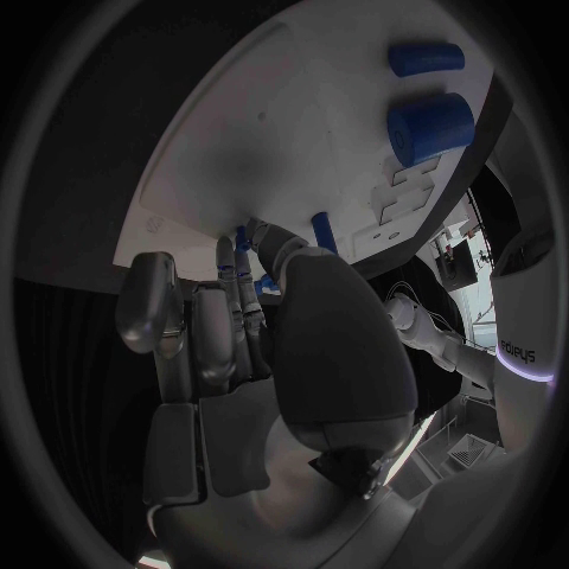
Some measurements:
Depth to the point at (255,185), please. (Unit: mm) 94
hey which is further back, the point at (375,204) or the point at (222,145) point at (375,204)
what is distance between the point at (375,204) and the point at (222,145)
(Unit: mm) 159
